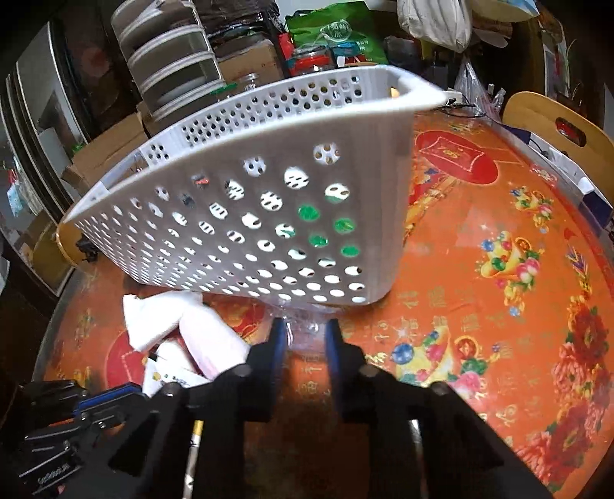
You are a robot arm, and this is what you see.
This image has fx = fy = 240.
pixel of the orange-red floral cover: column 499, row 269
